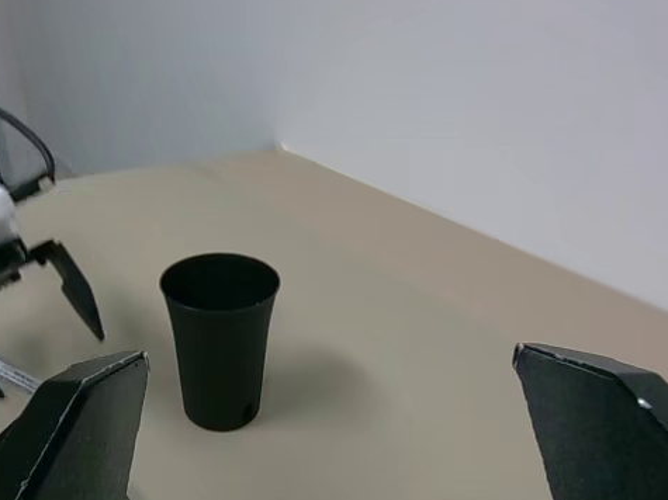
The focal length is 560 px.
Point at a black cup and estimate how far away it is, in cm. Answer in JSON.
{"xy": [213, 285], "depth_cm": 41.4}
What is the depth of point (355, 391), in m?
0.455
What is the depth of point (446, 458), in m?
0.398
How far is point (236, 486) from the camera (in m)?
0.370
